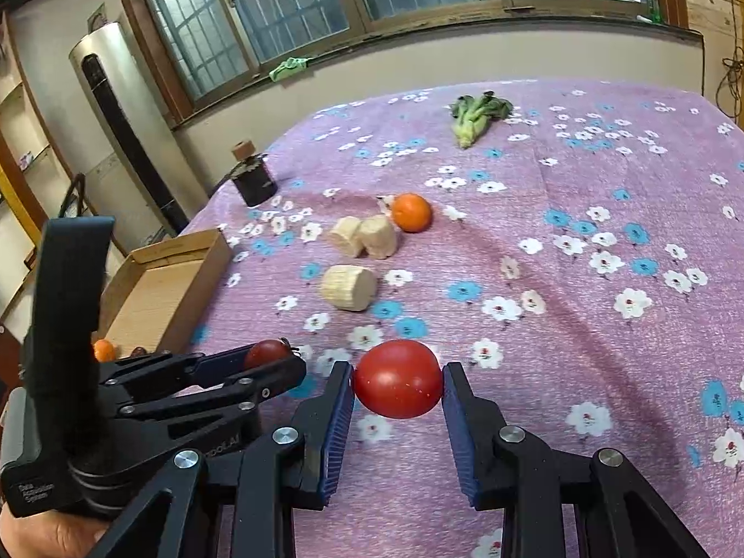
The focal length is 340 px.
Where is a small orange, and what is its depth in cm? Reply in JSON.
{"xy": [412, 212], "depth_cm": 28.1}
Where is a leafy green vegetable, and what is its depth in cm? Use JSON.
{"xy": [473, 115], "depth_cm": 40.4}
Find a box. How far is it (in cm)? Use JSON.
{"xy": [159, 294], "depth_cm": 35.3}
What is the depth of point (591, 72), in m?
0.90
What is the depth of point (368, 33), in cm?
114.6
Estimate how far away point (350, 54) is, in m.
1.15
